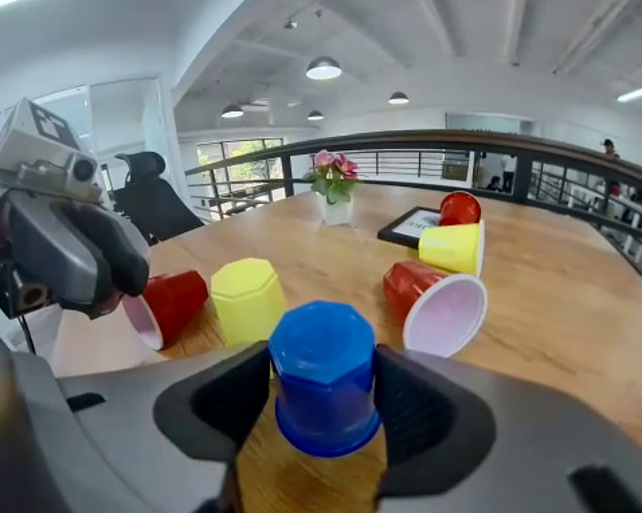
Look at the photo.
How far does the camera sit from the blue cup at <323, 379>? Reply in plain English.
The estimated depth of the blue cup at <323, 379> from the camera is 2.8 in.
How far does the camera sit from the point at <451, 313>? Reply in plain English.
The estimated depth of the point at <451, 313> from the camera is 5.7 in.
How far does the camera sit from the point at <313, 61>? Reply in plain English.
The estimated depth of the point at <313, 61> from the camera is 82.7 in.
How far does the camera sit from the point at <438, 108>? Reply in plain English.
The estimated depth of the point at <438, 108> from the camera is 159.9 in.
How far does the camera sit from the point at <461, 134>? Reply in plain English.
The estimated depth of the point at <461, 134> from the camera is 23.3 in.
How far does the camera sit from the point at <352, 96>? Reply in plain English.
The estimated depth of the point at <352, 96> from the camera is 187.1 in.
